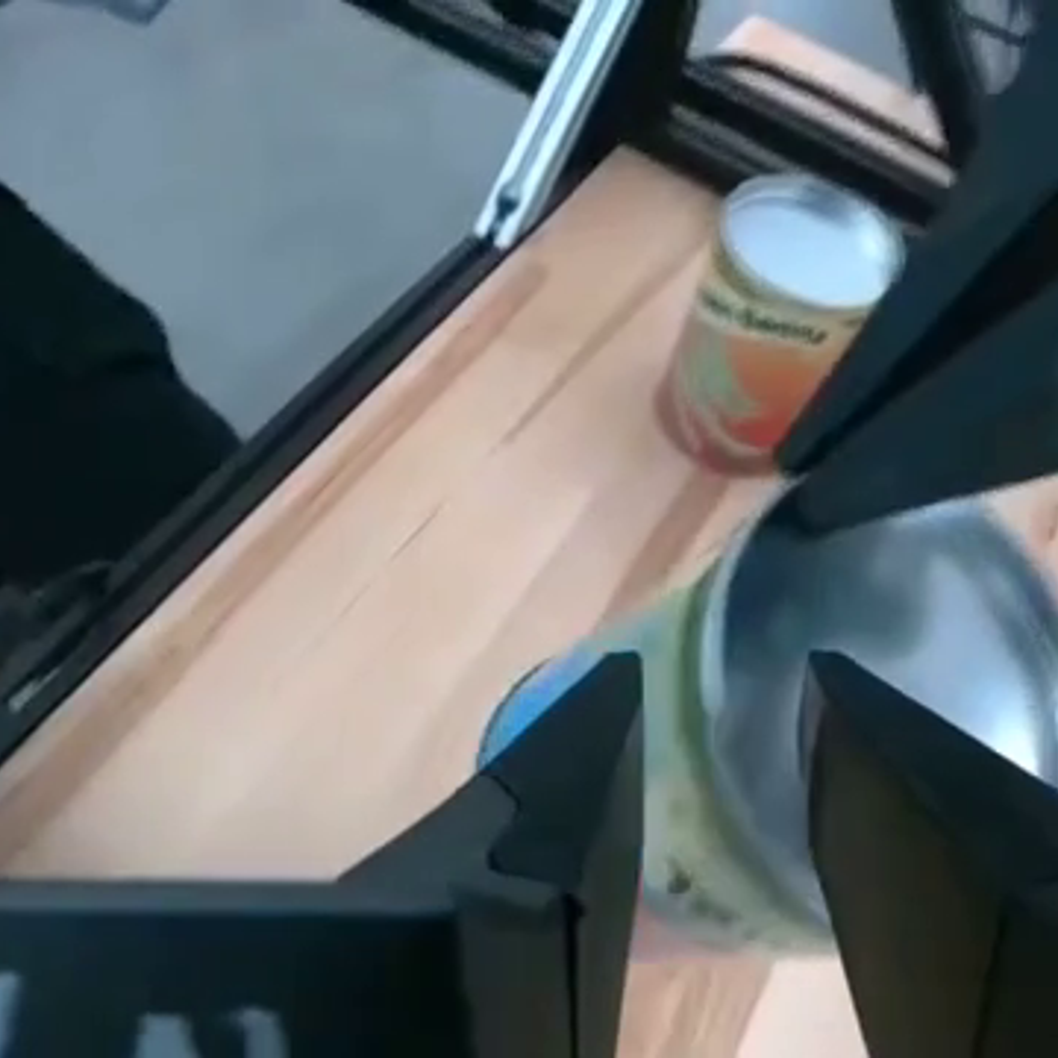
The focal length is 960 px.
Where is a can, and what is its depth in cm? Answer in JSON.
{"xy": [806, 245], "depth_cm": 33.5}
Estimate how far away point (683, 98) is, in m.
0.503
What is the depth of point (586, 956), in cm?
6.1
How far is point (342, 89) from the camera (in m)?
1.718
